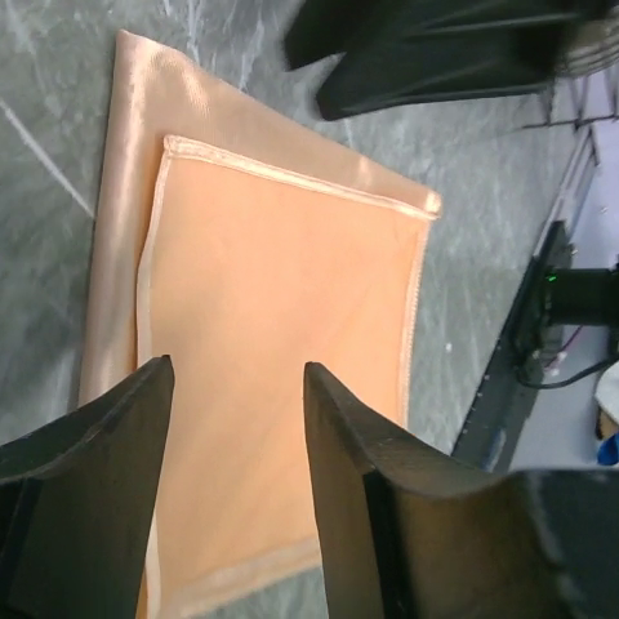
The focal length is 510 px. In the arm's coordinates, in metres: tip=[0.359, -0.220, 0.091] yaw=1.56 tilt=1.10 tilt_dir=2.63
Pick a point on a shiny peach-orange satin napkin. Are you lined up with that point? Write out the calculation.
Shiny peach-orange satin napkin: pixel (259, 250)
Where the gripper would land if it went straight down: (113, 356)
Gap right in the picture ~ 0.080 m
Gap up in the picture ~ 0.051 m
Picture right, in the arm's axes = (cos(yaw), sin(yaw)) = (cos(1.56), sin(1.56)) = (0.011, 1.000)
Picture up, in the arm's axes = (-sin(yaw), cos(yaw)) = (-1.000, 0.011)
Move = gap right * picture right + gap up * picture up = 0.080 * (0.011, 1.000) + 0.051 * (-1.000, 0.011) = (-0.050, 0.081) m
Target = tip + move = (0.359, -0.220) + (-0.050, 0.081) = (0.309, -0.139) m
Length of the move = sqrt((-0.050)**2 + 0.081**2) = 0.095 m
Lined up (within 0.02 m)? 0.095 >= 0.02, so no
